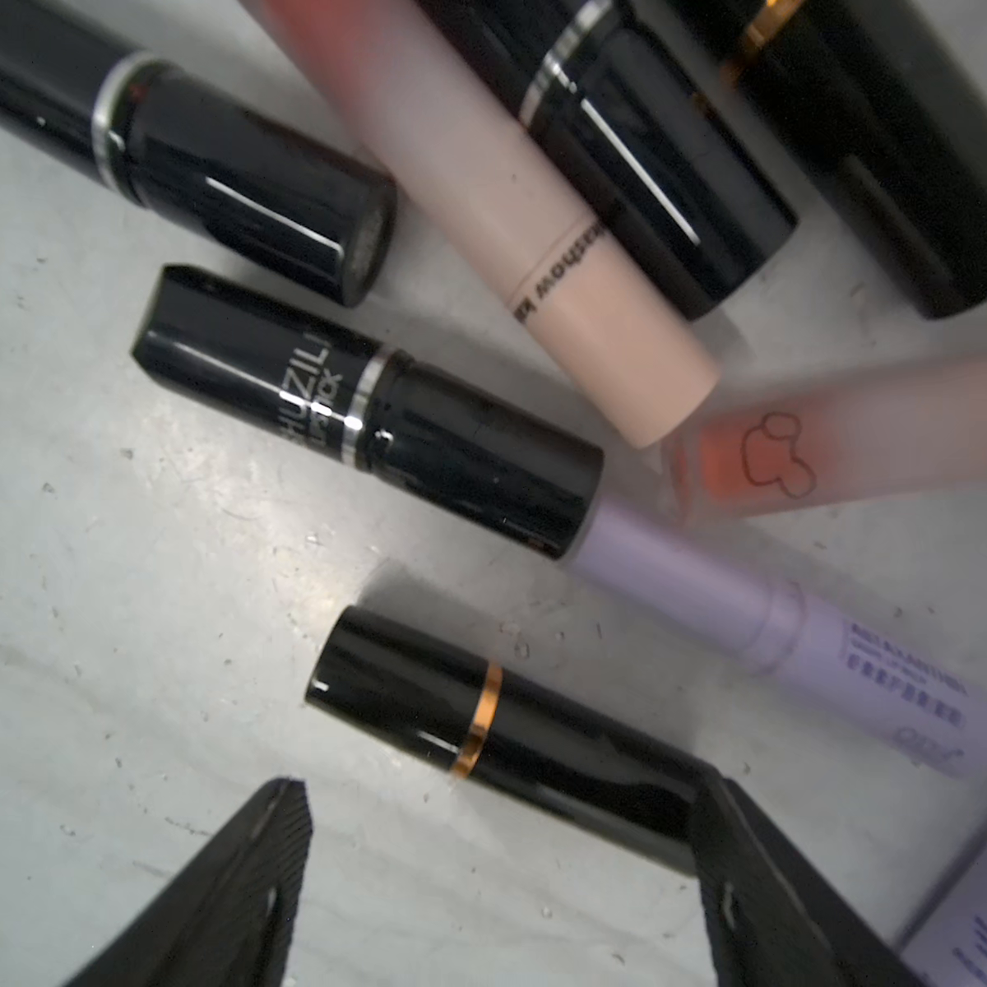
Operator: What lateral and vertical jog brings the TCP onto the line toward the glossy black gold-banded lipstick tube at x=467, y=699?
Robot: 0.6 cm left / 1.4 cm up
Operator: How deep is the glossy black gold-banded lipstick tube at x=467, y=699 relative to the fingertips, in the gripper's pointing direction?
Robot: about 0.9 cm
